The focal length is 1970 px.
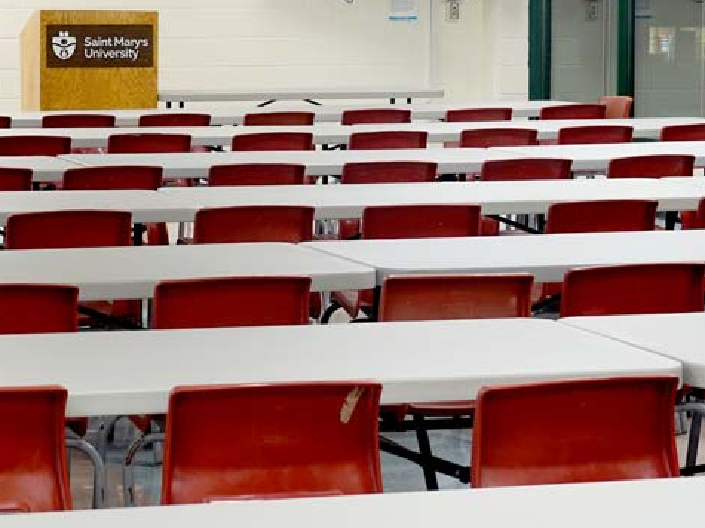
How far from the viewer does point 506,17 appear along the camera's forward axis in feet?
53.4

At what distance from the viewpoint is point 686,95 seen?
14.7 meters

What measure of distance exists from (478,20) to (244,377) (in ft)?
43.6

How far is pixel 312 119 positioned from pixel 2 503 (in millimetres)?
7816

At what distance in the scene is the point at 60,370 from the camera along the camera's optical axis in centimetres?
379

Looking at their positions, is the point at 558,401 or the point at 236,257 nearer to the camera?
the point at 558,401

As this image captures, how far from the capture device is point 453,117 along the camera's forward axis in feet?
38.6

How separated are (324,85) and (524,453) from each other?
12.6 metres

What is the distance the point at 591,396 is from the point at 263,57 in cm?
1269

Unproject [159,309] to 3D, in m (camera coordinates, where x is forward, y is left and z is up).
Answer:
(4.76, 0.47, -0.11)

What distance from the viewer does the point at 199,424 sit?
3438 mm

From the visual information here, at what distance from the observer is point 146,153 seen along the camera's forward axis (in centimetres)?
947

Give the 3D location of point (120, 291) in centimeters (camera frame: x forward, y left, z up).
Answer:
(495, 58, -7)

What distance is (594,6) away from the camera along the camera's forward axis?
15753 mm

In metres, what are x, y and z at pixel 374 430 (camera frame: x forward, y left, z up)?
(3.56, -0.04, -0.30)

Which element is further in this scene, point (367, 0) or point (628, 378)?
point (367, 0)

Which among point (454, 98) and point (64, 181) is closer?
point (64, 181)

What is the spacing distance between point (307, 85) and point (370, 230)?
948 cm

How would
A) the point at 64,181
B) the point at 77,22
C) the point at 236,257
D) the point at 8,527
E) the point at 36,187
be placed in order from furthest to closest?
the point at 77,22, the point at 36,187, the point at 64,181, the point at 236,257, the point at 8,527

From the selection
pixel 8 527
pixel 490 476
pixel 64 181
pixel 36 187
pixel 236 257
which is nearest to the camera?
pixel 8 527

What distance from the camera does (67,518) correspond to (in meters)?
2.71

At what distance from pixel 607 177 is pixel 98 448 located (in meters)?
4.27

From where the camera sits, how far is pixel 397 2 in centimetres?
1642
